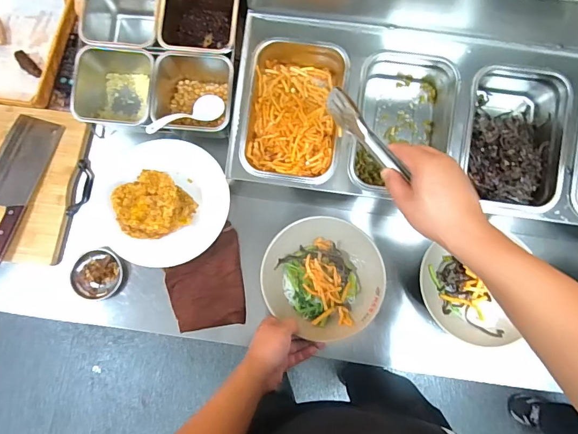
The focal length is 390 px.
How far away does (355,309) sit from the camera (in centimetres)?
69.2

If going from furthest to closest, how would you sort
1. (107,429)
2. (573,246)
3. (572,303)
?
(107,429) → (573,246) → (572,303)

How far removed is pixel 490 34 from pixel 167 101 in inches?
24.20

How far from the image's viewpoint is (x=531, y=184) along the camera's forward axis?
0.68 m

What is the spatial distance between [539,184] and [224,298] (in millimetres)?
596

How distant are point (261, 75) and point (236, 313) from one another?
430 mm

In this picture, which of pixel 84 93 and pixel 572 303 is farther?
pixel 84 93

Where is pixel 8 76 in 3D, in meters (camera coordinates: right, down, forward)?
(-0.555, -0.278, 0.762)

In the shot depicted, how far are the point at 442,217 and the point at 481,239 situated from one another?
0.04m

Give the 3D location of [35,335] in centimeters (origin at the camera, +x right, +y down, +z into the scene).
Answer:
(-96.4, 44.9, 146.2)

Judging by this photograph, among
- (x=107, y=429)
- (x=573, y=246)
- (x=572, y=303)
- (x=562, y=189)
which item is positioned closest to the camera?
(x=572, y=303)

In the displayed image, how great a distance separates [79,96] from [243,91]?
28.9 cm

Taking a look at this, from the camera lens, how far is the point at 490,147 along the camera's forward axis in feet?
2.27

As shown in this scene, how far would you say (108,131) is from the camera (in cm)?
79.2

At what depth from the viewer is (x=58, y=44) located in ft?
2.50

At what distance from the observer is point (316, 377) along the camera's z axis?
148.7cm

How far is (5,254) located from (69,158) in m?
0.21

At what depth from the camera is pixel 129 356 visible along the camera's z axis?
4.806ft

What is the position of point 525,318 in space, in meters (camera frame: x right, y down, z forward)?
(0.227, 0.097, 0.376)

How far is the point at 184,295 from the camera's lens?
28.28 inches

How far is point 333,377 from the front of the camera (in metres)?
1.48

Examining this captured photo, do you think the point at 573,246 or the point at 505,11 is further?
the point at 573,246

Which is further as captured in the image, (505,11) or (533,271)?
(505,11)
